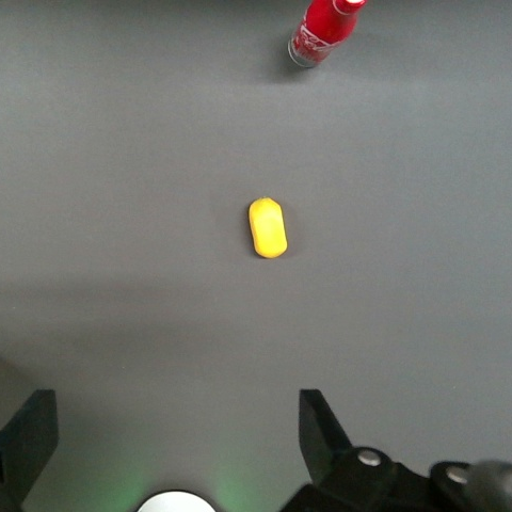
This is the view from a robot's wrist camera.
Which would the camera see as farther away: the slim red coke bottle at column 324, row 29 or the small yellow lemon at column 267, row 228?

It would be the small yellow lemon.

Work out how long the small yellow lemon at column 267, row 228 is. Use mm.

Roughly 82 mm.

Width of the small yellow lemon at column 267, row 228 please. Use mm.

My estimate is 46 mm.

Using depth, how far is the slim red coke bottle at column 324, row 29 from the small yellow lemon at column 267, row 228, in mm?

234 mm

